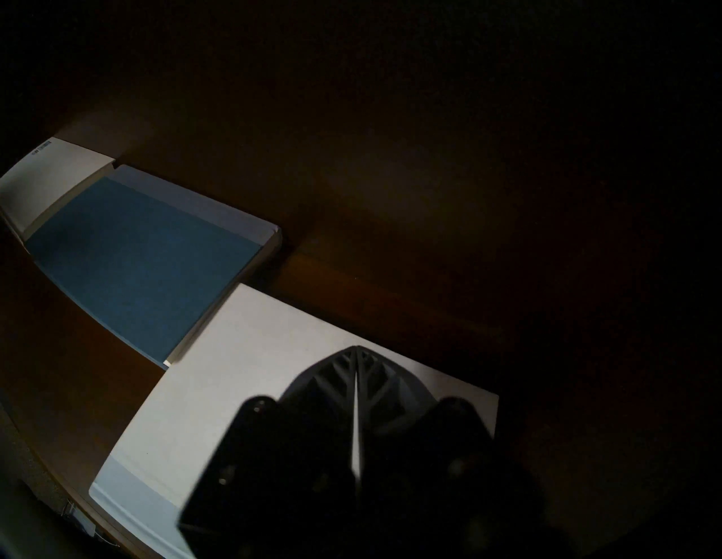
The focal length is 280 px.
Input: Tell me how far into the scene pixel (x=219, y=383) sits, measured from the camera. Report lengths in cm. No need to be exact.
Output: Roughly 18 centimeters.
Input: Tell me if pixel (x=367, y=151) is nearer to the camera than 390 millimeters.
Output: Yes.
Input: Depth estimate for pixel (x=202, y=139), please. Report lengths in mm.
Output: Roughly 230 millimeters.
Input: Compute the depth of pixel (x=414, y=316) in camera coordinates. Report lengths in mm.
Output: Roughly 264 millimeters.
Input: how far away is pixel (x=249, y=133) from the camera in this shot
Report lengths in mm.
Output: Roughly 208 millimeters.
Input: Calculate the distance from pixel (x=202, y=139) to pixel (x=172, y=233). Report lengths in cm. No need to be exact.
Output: Roughly 9 centimeters.
